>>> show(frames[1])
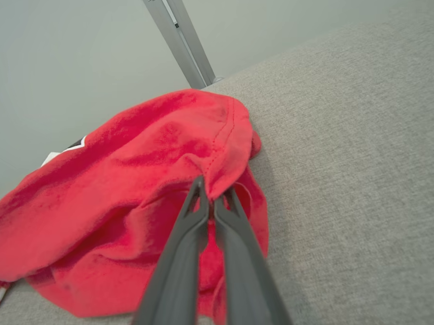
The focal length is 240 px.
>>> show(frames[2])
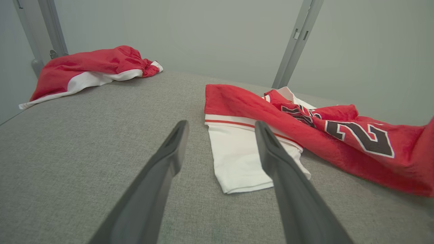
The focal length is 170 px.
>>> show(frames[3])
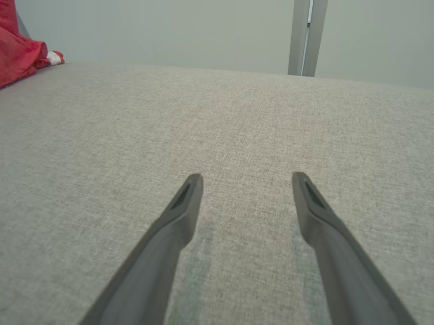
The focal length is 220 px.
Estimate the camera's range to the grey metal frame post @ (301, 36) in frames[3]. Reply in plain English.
Estimated at 19.0 inches.
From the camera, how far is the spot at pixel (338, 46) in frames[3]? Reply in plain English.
The depth is 18.4 inches.
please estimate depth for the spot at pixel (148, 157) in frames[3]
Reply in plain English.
Somewhere near 6.6 inches.
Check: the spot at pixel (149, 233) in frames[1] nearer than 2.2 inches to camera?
No
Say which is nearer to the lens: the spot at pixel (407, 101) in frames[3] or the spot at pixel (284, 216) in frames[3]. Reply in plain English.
Looks like the spot at pixel (284, 216) in frames[3].
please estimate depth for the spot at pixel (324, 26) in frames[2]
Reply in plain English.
It's 23.4 inches away.
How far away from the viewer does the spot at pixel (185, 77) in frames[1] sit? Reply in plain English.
The camera is 22.6 inches from the spot at pixel (185, 77) in frames[1].
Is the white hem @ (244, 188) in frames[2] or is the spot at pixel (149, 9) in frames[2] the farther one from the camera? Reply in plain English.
The spot at pixel (149, 9) in frames[2] is deeper.
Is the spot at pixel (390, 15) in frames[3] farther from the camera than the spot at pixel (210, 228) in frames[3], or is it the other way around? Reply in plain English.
The spot at pixel (390, 15) in frames[3] is the farther one.
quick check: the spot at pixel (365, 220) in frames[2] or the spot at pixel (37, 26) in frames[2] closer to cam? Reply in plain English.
The spot at pixel (365, 220) in frames[2], I think.
